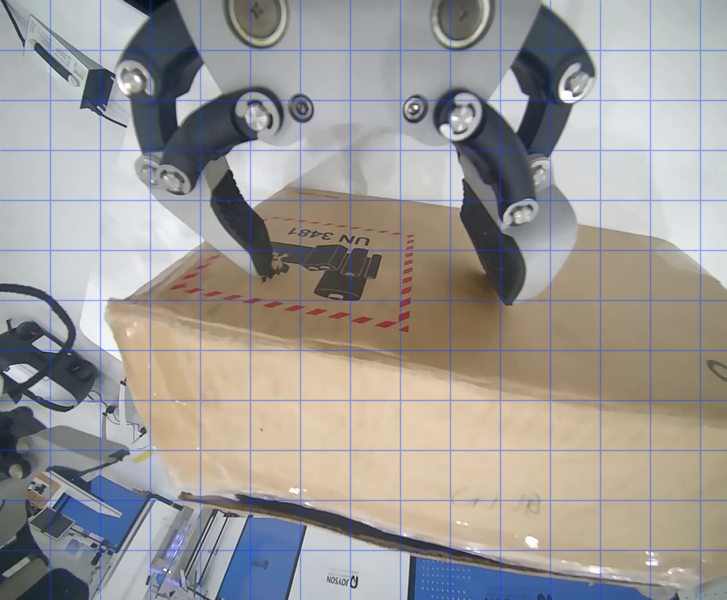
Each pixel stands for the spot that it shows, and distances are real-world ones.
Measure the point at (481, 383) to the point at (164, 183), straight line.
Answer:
10.7 centimetres
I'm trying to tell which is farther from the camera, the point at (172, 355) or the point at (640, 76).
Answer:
The point at (640, 76) sits farther back.
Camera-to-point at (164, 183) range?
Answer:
Somewhere near 7.4 centimetres.
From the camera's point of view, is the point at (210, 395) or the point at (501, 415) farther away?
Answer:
I'd go with the point at (210, 395).
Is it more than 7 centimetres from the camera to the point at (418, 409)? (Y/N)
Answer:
Y
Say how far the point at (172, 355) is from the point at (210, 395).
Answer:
About 2.2 centimetres, straight-line.
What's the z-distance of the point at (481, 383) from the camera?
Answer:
I'd say 7.9 centimetres.
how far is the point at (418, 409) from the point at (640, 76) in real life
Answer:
Roughly 22.7 centimetres in a straight line.
